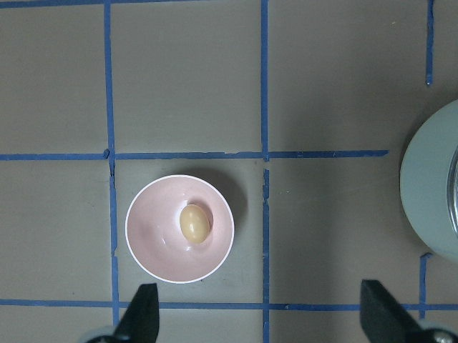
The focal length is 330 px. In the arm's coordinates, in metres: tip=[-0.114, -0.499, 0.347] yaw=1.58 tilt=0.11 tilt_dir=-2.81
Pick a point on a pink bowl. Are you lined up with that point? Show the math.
Pink bowl: pixel (159, 248)
Spot straight below the gripper: (249, 208)
Error right in the image ≈ -0.135 m
Error up in the image ≈ -0.056 m
Image right, in the arm's axes = (cos(yaw), sin(yaw)) = (cos(1.58), sin(1.58)) = (-0.009, 1.000)
Image up, in the arm's axes = (-sin(yaw), cos(yaw)) = (-1.000, -0.009)
Move = error right * image right + error up * image up = -0.135 * (-0.009, 1.000) + (-0.056) * (-1.000, -0.009) = (0.057, -0.134) m
Target = tip + move = (-0.114, -0.499) + (0.057, -0.134) = (-0.057, -0.633) m
Length of the move = sqrt(0.057^2 + (-0.134)^2) = 0.146 m
Lined up (within 0.02 m)? 0.146 >= 0.02, so no
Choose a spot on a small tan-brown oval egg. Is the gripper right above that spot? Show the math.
Small tan-brown oval egg: pixel (195, 224)
Spot straight below the gripper: (249, 208)
Error right in the image ≈ -0.080 m
Error up in the image ≈ -0.019 m
Image right, in the arm's axes = (cos(yaw), sin(yaw)) = (cos(1.58), sin(1.58)) = (-0.009, 1.000)
Image up, in the arm's axes = (-sin(yaw), cos(yaw)) = (-1.000, -0.009)
Move = error right * image right + error up * image up = -0.080 * (-0.009, 1.000) + (-0.019) * (-1.000, -0.009) = (0.020, -0.080) m
Target = tip + move = (-0.114, -0.499) + (0.020, -0.080) = (-0.094, -0.579) m
Length of the move = sqrt(0.020^2 + (-0.080)^2) = 0.082 m
Lined up (within 0.02 m)? 0.082 >= 0.02, so no
